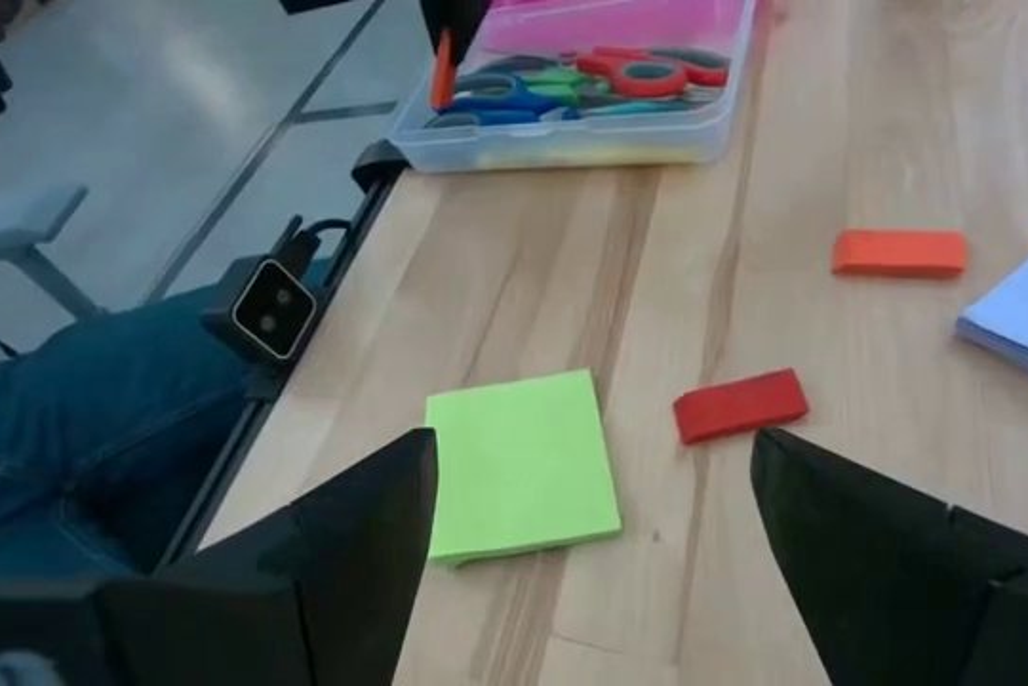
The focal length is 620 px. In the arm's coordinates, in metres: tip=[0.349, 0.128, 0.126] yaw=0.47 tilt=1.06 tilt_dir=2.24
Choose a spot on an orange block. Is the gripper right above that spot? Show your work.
Orange block: at (876, 254)
Going straight down, the gripper lands at: (694, 633)
Gap right in the picture ≈ 0.101 m
Gap up in the picture ≈ 0.143 m
Picture right, in the arm's axes = (cos(yaw), sin(yaw)) = (cos(0.47), sin(0.47)) = (0.892, 0.453)
Picture up, in the arm's axes = (-sin(yaw), cos(yaw)) = (-0.453, 0.892)
Move = gap right * picture right + gap up * picture up = 0.101 * (0.892, 0.453) + 0.143 * (-0.453, 0.892) = (0.025, 0.173) m
Goal = tip + move = (0.349, 0.128) + (0.025, 0.173) = (0.374, 0.301) m
Length of the move = sqrt(0.025^2 + 0.173^2) = 0.175 m
Lined up (within 0.02 m)? 0.175 >= 0.02, so no
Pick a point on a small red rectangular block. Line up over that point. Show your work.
Small red rectangular block: at (762, 401)
Going straight down, the gripper lands at: (694, 633)
Gap right in the picture ≈ 0.040 m
Gap up in the picture ≈ 0.081 m
Picture right, in the arm's axes = (cos(yaw), sin(yaw)) = (cos(0.47), sin(0.47)) = (0.892, 0.453)
Picture up, in the arm's axes = (-sin(yaw), cos(yaw)) = (-0.453, 0.892)
Move = gap right * picture right + gap up * picture up = 0.040 * (0.892, 0.453) + 0.081 * (-0.453, 0.892) = (-0.001, 0.090) m
Goal = tip + move = (0.349, 0.128) + (-0.001, 0.090) = (0.348, 0.218) m
Length of the move = sqrt((-0.001)^2 + 0.090^2) = 0.090 m
Lined up before moving (within 0.02 m)? 0.090 >= 0.02, so no
